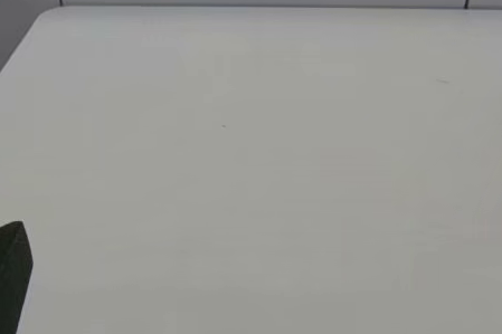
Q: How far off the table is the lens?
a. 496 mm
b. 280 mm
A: b
